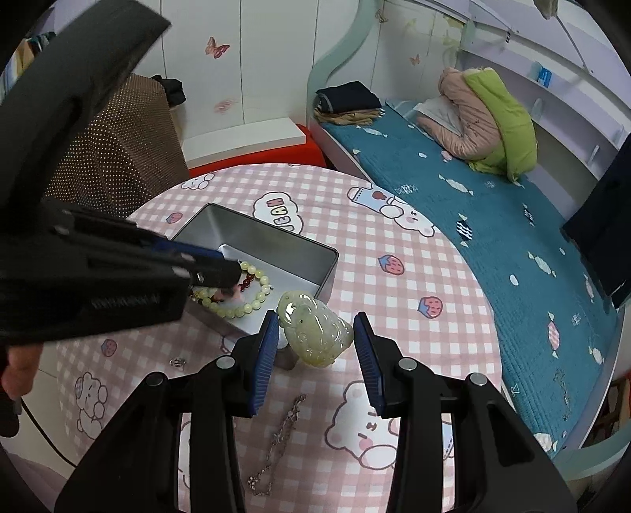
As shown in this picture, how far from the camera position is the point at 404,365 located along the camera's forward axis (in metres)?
0.073

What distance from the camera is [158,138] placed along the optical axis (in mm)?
641

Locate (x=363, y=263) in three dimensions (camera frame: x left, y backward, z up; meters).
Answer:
(-0.054, -0.268, -0.007)

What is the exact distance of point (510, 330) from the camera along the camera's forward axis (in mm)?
487

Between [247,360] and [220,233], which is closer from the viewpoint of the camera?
[247,360]

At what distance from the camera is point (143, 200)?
21.33 inches

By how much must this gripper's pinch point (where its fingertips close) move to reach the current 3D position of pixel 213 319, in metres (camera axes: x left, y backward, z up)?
(0.077, -0.039, -0.011)

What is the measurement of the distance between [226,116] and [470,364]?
1427 mm

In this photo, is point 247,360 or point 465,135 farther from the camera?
point 465,135

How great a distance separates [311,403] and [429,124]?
4.571 feet

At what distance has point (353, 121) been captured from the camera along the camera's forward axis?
43.06 inches

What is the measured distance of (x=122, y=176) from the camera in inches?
18.44

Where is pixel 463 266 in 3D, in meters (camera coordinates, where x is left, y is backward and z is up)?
(-0.190, -0.269, -0.013)

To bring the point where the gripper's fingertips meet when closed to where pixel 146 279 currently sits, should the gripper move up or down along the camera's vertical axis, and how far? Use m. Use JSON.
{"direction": "up", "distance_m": 0.030}

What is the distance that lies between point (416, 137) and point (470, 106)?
36.1 centimetres

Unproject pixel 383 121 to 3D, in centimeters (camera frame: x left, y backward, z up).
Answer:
(-38.6, -117.7, 75.6)

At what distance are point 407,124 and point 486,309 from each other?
1.315 metres

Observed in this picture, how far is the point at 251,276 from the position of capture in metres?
0.245

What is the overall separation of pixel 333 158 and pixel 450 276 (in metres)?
1.003

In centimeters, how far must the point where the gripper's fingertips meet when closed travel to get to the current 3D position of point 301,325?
1.5

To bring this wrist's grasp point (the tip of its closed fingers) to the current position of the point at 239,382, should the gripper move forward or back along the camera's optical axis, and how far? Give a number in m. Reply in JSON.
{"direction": "back", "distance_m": 0.059}

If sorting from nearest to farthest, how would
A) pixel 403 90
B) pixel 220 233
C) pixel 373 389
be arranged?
1. pixel 373 389
2. pixel 220 233
3. pixel 403 90

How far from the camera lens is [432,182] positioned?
851 millimetres

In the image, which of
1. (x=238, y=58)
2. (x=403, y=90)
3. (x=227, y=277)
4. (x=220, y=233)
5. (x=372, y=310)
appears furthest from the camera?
(x=403, y=90)

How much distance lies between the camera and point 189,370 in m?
0.187

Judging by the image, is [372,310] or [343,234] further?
[343,234]

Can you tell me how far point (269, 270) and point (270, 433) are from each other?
0.163 metres
